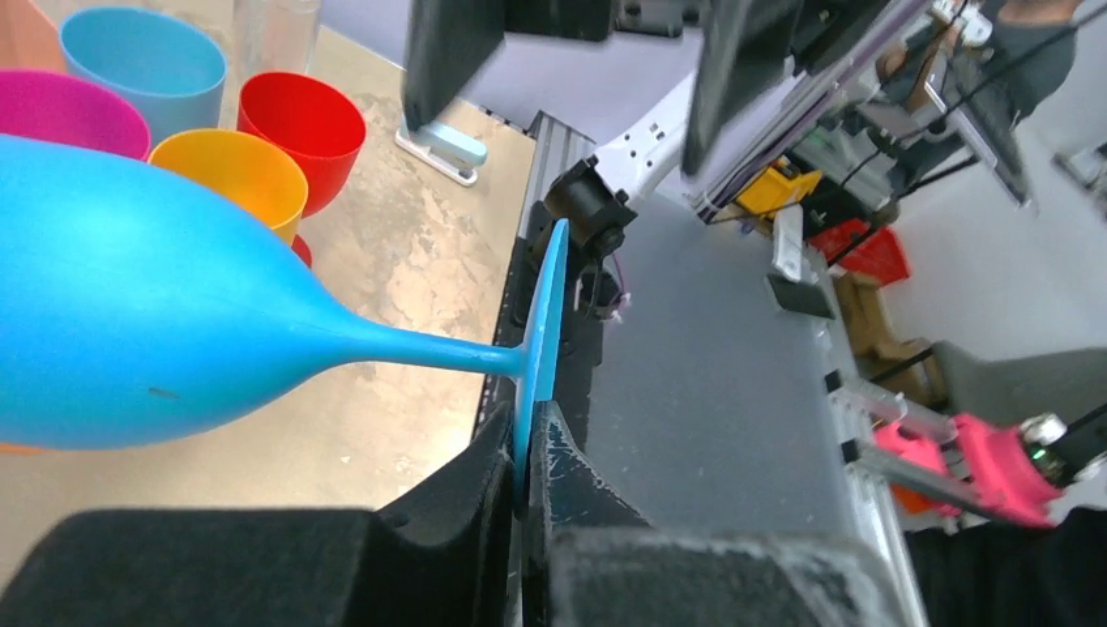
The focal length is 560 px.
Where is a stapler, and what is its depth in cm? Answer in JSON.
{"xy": [440, 144], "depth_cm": 65.1}
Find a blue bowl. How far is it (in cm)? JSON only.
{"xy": [136, 51], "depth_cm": 37.7}
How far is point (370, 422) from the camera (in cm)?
46.8
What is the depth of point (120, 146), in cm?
33.9
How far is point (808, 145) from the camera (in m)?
1.238
